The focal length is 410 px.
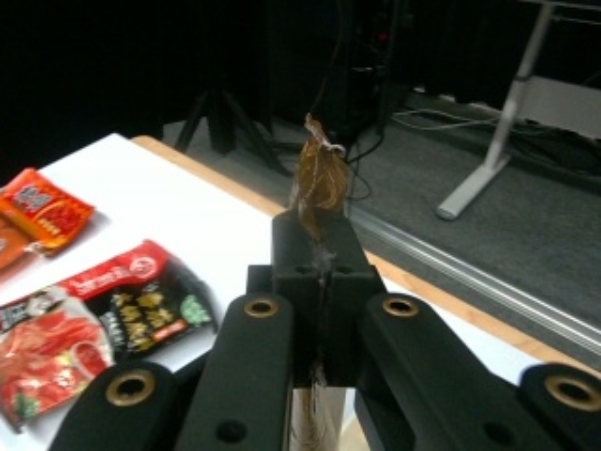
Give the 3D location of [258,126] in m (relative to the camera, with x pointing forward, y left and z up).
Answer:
(1.778, 0.188, 0.432)

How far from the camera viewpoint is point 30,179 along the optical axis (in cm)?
58.8

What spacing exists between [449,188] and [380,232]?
0.391m

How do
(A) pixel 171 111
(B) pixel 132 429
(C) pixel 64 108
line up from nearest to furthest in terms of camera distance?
(B) pixel 132 429
(C) pixel 64 108
(A) pixel 171 111

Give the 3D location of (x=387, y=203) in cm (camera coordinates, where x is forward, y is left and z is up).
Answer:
(157.9, -32.6, 8.2)

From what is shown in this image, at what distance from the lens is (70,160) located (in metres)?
0.654

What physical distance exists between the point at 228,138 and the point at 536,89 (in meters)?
1.169

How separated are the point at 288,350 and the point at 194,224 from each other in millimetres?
496

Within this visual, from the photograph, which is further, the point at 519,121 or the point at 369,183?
the point at 519,121

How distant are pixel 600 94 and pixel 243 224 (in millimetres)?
1361

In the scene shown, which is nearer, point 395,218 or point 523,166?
point 395,218

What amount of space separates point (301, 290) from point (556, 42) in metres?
1.879

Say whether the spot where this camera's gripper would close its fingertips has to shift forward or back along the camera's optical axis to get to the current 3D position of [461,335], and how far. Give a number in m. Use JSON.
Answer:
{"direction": "forward", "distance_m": 0.304}

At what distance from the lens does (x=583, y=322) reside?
1204mm

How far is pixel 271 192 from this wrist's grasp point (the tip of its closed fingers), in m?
1.517

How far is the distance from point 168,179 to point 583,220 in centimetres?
149.3

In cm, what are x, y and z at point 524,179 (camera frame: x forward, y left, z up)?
(168.6, -88.1, 18.2)

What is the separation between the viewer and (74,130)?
1.277 meters

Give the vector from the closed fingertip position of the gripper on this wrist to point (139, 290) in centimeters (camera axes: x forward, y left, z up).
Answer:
(31.8, 17.4, -6.4)

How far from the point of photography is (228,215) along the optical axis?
551mm

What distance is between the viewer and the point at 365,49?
171.7 centimetres

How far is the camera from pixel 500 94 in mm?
1999

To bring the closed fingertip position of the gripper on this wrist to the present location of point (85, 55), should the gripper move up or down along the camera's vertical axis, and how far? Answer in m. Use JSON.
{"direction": "up", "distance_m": 0.538}

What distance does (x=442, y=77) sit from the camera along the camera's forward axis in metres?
2.104

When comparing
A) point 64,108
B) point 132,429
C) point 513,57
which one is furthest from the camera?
point 513,57

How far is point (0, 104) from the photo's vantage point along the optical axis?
105.7 centimetres

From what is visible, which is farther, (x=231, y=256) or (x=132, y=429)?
(x=231, y=256)
